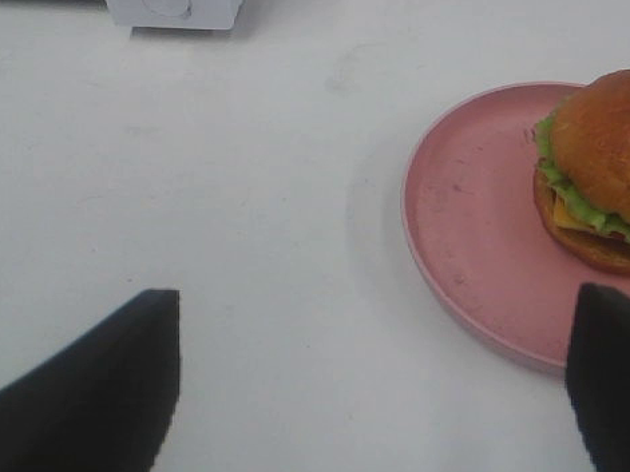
(1) What is the depth gap between the gripper fingertips and the pink plate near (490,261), along the approach direction only? Measure in centimetres.
Solution: Roughly 25.2 cm.
(2) I need to center on the pink plate. Shift left or right?
Solution: Right.
